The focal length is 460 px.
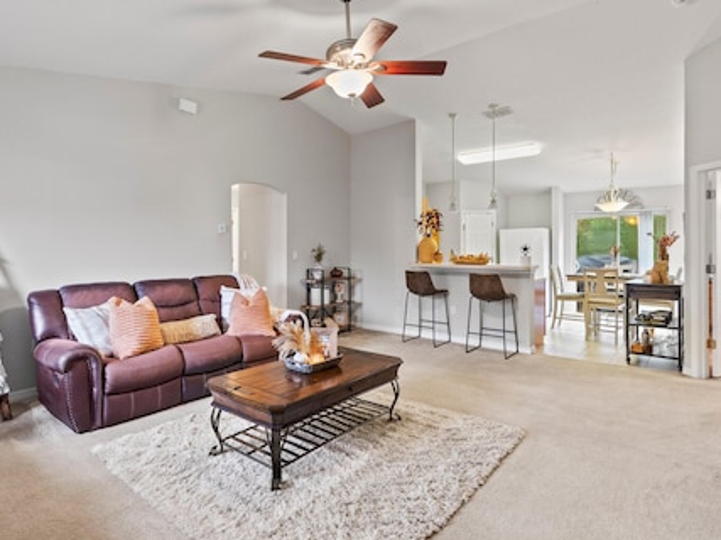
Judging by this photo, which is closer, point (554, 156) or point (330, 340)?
point (330, 340)

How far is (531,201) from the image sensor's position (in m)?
9.19

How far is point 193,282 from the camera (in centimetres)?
462

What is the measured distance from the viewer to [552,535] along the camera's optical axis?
206cm

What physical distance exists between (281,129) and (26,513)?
465 centimetres

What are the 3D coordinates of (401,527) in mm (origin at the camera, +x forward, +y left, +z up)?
(2065, -175, -1126)

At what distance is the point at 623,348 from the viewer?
550 cm

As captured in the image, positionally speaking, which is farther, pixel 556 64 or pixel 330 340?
pixel 556 64

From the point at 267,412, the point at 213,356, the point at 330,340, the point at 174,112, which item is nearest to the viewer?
the point at 267,412

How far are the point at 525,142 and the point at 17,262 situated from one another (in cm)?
597

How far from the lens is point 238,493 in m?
2.34

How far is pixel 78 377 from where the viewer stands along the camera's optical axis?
10.2 feet

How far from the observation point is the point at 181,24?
134 inches

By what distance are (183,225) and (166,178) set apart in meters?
0.52

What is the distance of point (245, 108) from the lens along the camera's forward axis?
5332mm

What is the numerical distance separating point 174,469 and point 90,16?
3.05 metres

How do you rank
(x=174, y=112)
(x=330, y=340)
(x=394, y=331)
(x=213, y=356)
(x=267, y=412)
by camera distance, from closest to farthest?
(x=267, y=412)
(x=330, y=340)
(x=213, y=356)
(x=174, y=112)
(x=394, y=331)

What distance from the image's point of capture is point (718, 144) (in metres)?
3.86

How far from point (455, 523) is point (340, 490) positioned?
1.89 feet

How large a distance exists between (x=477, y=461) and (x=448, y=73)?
12.6ft

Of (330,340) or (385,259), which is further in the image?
(385,259)

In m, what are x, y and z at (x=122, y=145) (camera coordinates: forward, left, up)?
(4.35, 2.29, 1.20)

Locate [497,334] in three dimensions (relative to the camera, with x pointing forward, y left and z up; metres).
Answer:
(5.57, -1.62, -0.77)
